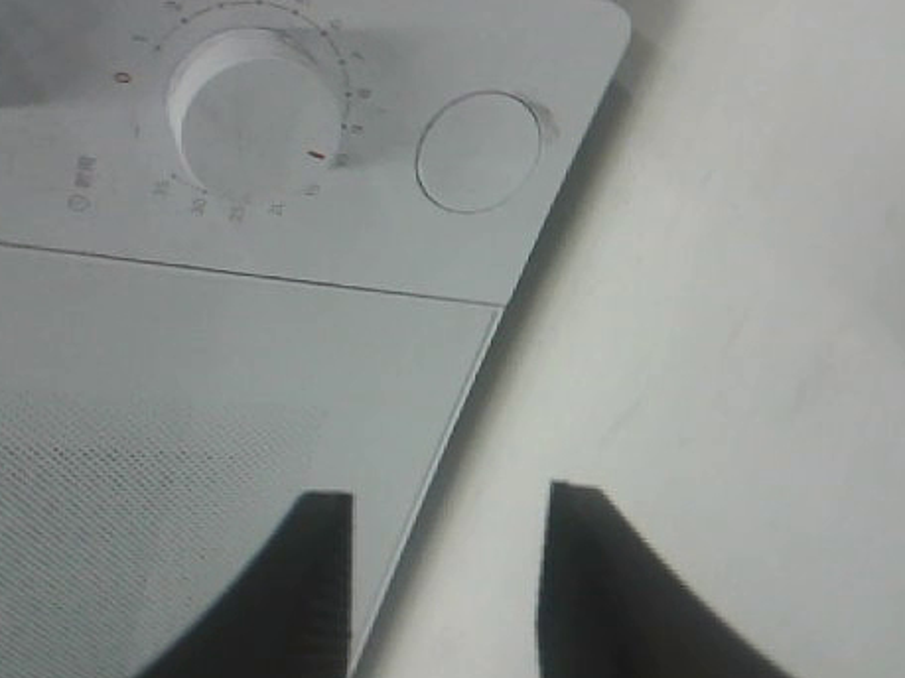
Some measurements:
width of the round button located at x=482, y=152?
1.3 inches

